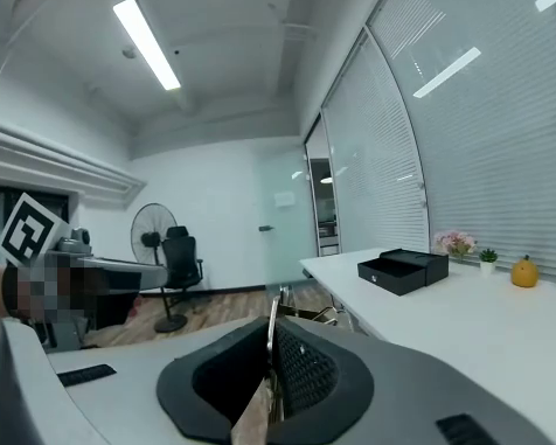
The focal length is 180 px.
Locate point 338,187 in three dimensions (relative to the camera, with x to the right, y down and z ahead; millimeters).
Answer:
(624, -365, 1775)

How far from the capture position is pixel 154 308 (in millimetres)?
2113

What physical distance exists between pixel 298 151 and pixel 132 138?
3.154 meters

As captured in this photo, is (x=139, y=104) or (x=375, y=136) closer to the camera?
(x=375, y=136)

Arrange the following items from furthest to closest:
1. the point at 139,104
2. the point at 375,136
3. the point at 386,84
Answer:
1. the point at 139,104
2. the point at 375,136
3. the point at 386,84

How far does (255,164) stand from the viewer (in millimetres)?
2700

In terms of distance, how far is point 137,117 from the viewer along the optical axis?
8.371ft

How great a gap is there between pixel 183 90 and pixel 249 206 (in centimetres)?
216.6

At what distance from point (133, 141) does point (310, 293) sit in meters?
4.125

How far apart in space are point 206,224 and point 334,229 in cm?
201.5

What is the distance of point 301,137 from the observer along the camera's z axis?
2.738 metres

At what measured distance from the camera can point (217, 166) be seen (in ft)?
8.755

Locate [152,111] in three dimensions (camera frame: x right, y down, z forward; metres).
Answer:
(-2.328, -2.124, 2.566)

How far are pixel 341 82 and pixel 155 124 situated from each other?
320.7 centimetres

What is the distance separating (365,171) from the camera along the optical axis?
127.1 cm

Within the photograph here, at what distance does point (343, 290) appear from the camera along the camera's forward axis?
22.44 inches

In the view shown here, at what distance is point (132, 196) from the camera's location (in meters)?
2.549

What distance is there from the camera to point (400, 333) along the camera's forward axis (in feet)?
0.947

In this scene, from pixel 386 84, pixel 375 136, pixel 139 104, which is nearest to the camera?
pixel 386 84

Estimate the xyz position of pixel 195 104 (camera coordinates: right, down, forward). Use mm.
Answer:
(-1471, -2171, 2694)

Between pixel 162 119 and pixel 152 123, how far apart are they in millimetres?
233

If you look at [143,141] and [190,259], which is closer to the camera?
[190,259]
